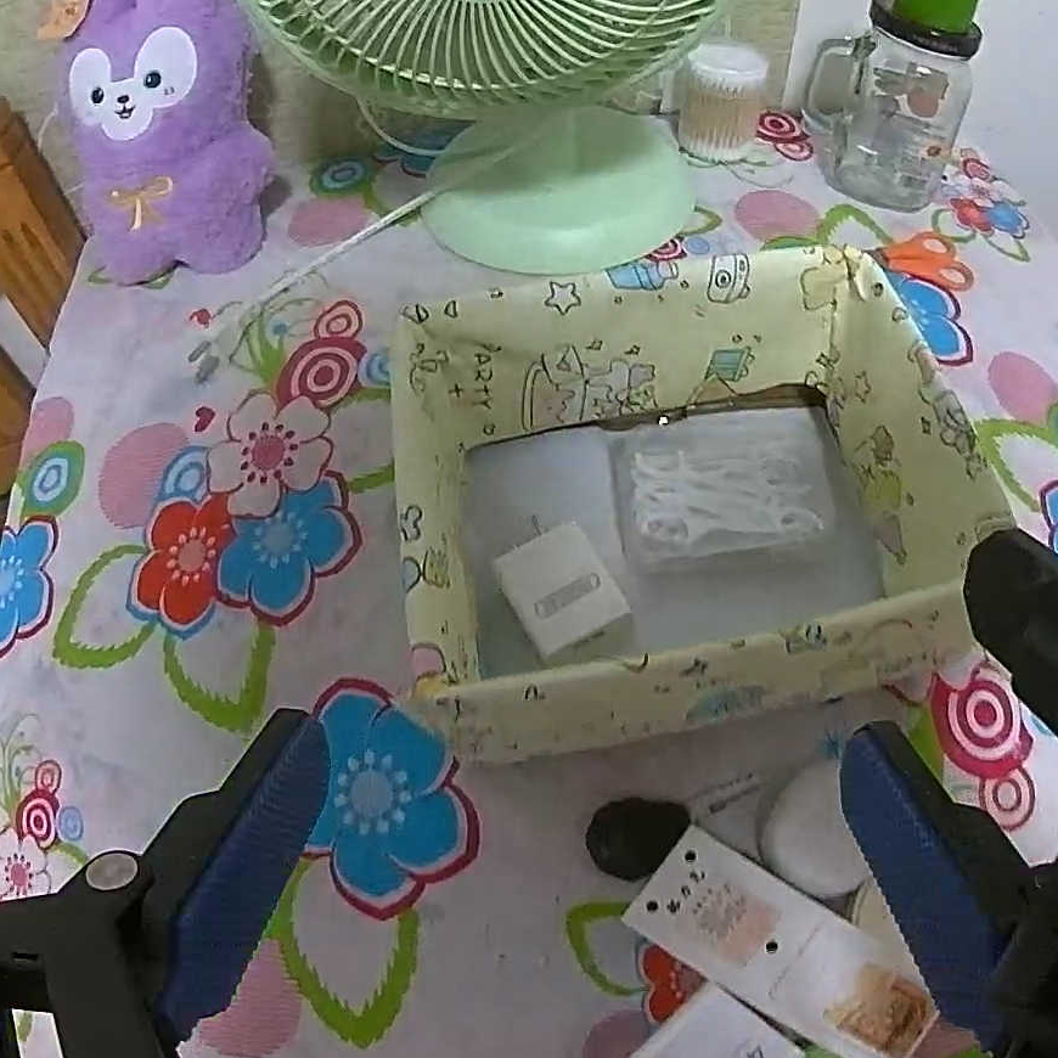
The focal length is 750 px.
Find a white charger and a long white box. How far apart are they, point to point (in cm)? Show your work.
White charger: pixel (566, 595), depth ≈ 28.2 cm
Long white box: pixel (772, 941), depth ≈ 22.6 cm
Gap across the image ≈ 14.0 cm
Depth gap = 28.2 - 22.6 = 5.6 cm
Total distance = sqrt(gap across the image^2 + depth gap^2) = sqrt(14.0^2 + 5.6^2) = 15.1 cm
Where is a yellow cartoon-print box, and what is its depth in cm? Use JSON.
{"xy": [669, 693], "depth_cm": 21.8}
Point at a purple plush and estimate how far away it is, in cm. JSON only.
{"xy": [163, 108], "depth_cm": 33.4}
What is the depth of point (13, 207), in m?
0.38
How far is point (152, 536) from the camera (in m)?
0.33
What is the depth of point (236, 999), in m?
0.23
